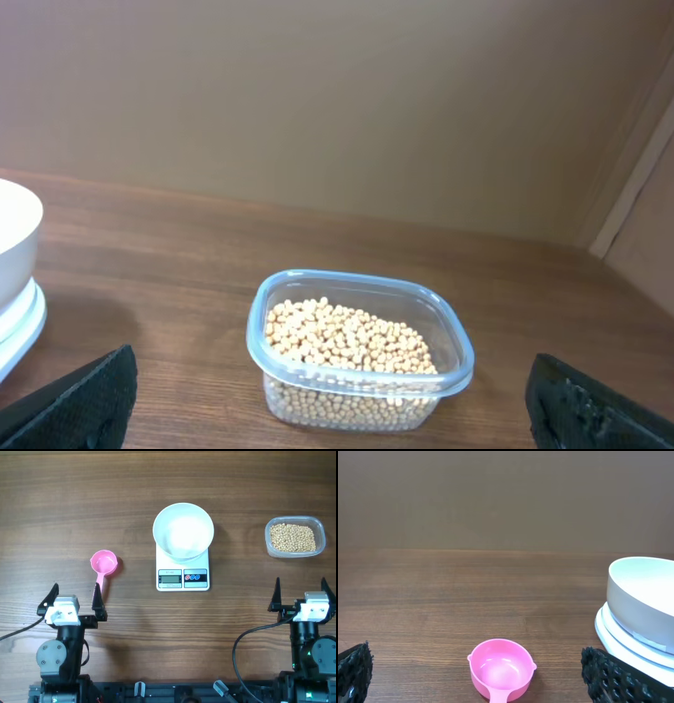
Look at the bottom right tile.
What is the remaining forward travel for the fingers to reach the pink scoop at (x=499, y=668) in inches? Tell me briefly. I'd say 5.4 inches.
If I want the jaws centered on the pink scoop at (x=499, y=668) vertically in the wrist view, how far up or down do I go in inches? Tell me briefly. A correction of 6.2 inches down.
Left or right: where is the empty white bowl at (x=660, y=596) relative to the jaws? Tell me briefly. Hmm, right.
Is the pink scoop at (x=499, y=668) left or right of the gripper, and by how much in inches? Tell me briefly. 0.9 inches to the right to line up with the pink scoop at (x=499, y=668).
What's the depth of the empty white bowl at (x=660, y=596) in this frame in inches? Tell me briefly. 13.9 inches, roughly.
